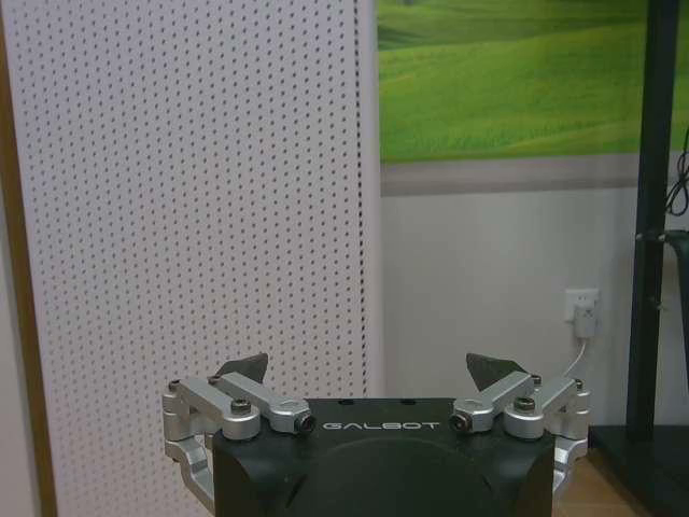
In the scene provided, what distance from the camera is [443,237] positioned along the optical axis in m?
1.11

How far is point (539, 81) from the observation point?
1.04 m

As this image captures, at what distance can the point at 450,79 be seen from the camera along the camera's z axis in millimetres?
1060

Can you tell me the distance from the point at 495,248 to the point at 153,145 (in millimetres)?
839

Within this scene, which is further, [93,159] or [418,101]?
[418,101]

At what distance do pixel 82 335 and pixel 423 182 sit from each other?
821 mm

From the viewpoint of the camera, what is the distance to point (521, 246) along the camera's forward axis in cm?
109.3

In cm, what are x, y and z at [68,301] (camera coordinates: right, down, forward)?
(-42.8, 5.5, 65.5)

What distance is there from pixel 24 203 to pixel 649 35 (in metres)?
1.24

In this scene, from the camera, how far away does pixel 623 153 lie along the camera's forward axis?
1043mm

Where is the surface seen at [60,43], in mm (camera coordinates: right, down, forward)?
(-409, -321, 608)

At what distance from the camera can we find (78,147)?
24.57 inches

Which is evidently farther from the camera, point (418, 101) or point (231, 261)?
point (418, 101)

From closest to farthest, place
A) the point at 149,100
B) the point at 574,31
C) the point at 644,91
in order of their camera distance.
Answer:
the point at 149,100
the point at 644,91
the point at 574,31

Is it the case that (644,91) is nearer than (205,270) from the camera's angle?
No

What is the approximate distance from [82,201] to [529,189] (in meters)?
0.97

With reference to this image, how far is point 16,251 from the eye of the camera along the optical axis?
69.6 centimetres

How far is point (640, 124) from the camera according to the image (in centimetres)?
103.2

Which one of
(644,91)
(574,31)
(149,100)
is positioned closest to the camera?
(149,100)

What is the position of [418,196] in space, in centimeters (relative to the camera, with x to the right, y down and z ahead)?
(19.3, -17.9, 110.3)

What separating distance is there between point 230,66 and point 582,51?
0.89 meters

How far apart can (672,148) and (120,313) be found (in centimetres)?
126.5

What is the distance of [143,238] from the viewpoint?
632 millimetres
